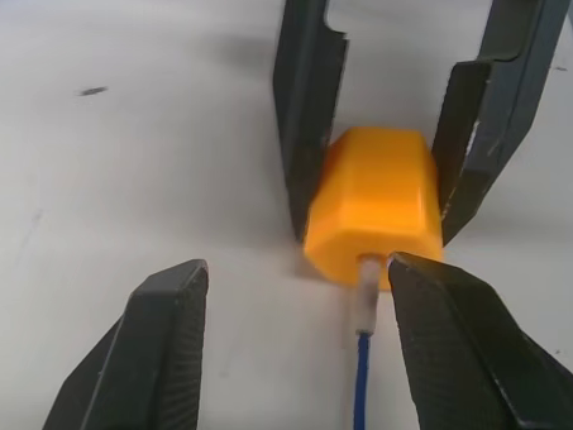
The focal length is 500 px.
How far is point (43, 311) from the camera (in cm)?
11.9
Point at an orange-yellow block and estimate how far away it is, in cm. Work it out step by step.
Location: (373, 208)
Edge pixels: (310, 210), (436, 199)
Size in the image = sqrt((436 - 310)^2 + (210 - 199)^2) = 126 px
Physical size: about 2.8 cm
Distance from the camera = focal length * physical size / size in the image = 500 * 2.8 / 126 = 11.1 cm
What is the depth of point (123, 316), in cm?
7.1
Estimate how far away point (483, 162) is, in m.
0.11
